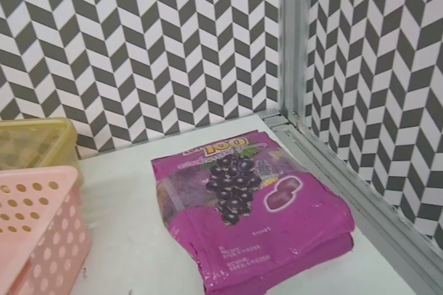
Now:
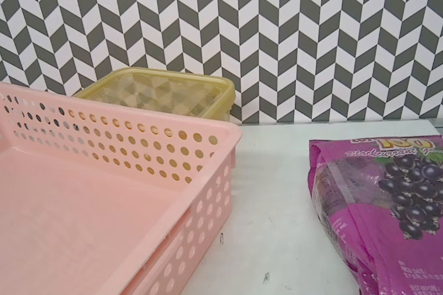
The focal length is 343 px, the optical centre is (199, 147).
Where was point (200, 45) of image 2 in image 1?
[33, 86]
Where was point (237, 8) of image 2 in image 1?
[62, 46]
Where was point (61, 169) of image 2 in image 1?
out of view
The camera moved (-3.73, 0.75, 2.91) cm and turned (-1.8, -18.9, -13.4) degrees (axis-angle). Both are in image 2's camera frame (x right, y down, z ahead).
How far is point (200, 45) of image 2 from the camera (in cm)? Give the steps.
Same point in image 1: (33, 86)
Lens distortion: small, but non-square pixels can throw off triangulation
Depth by eye ≈ 45.0 cm
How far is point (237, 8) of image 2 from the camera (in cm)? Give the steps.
Same point in image 1: (62, 46)
Lens distortion: small, but non-square pixels can throw off triangulation
Depth by eye ≈ 42.4 cm
